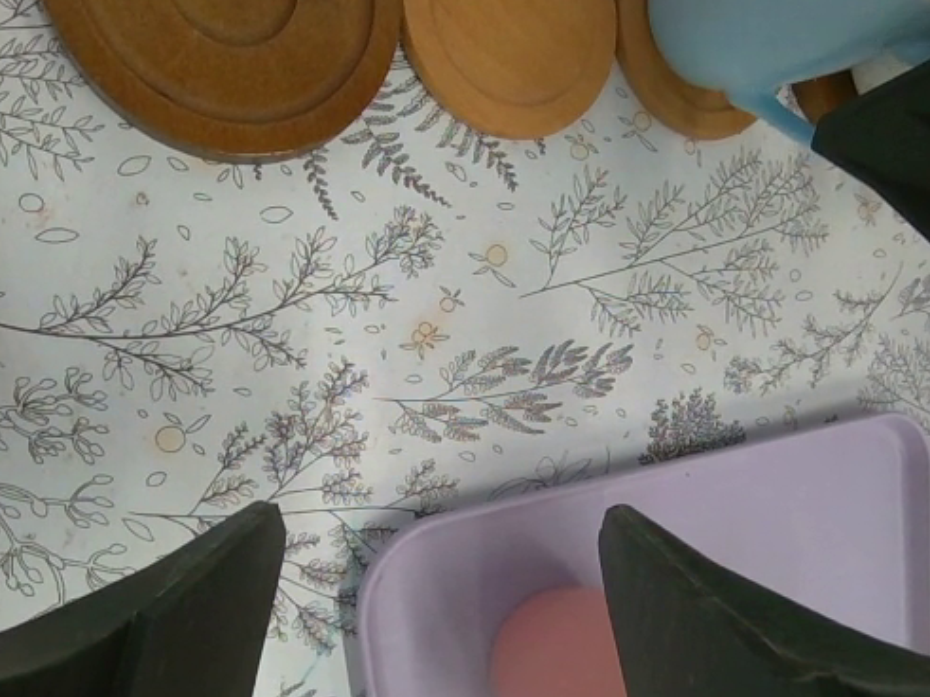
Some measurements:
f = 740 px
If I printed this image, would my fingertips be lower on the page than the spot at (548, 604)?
Nope
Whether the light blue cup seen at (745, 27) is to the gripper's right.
Yep
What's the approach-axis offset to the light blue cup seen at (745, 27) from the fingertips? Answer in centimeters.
18.2
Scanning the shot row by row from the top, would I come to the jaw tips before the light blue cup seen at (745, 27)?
Nope
